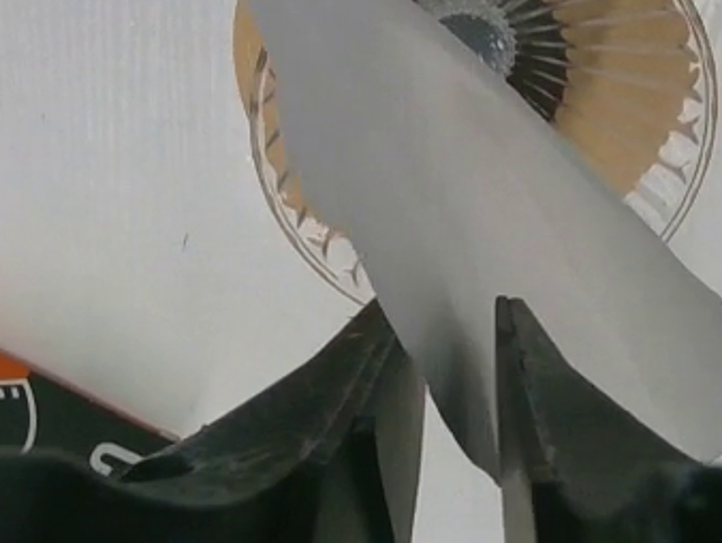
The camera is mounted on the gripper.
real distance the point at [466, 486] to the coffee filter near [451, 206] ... 12.9 inches
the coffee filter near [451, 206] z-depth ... 4.8 inches
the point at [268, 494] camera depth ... 2.5 inches
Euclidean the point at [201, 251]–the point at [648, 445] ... 12.2 inches
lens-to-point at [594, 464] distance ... 2.9 inches
